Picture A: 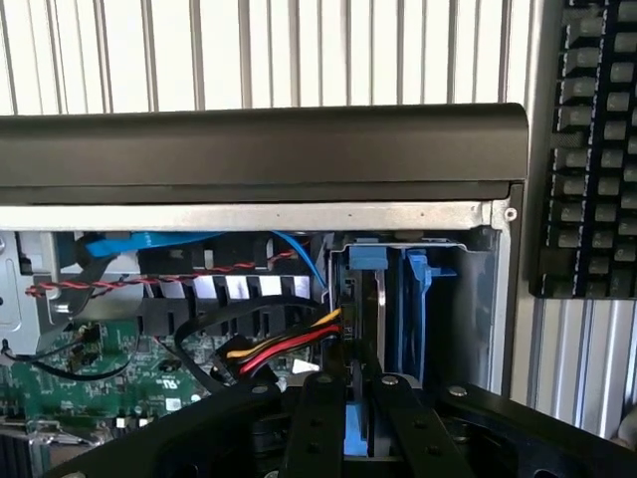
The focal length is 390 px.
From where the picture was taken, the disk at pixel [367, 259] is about 16.6 cm away.
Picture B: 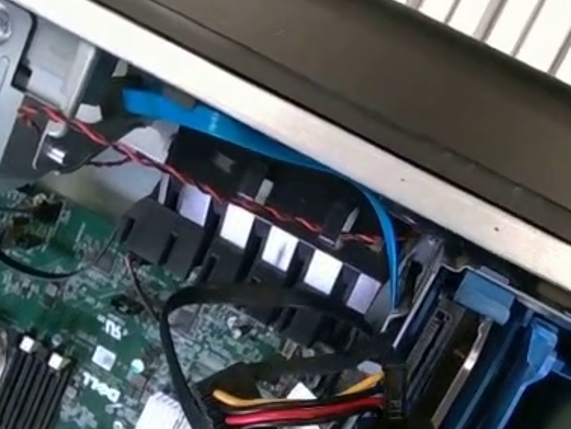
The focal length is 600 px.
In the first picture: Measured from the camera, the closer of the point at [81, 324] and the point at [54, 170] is the point at [54, 170].
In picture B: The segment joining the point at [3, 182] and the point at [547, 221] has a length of 24.2 cm.
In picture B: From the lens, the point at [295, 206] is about 24.1 cm away.
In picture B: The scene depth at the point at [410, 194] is 16.2 cm.
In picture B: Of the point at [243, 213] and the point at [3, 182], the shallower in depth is the point at [243, 213].
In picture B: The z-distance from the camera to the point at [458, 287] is 17.7 cm.
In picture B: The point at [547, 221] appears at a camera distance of 15.1 cm.
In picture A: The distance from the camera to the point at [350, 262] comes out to 17.0 cm.
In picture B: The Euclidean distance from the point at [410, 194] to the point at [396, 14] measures 4.9 cm.
